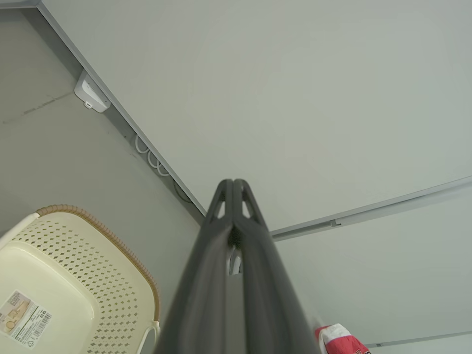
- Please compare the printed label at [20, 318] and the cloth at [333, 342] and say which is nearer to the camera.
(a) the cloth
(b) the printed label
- b
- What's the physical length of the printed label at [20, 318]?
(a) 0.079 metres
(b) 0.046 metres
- a
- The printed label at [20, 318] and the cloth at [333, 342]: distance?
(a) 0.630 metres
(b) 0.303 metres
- a
